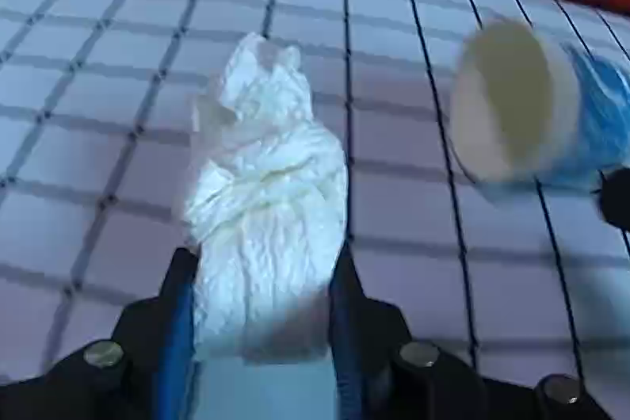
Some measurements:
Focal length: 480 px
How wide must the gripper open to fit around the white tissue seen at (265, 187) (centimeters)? about 3.9cm
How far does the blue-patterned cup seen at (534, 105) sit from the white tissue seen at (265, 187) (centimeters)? about 11.4cm
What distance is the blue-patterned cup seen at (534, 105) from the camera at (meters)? about 0.158m
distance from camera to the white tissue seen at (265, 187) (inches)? about 4.3in
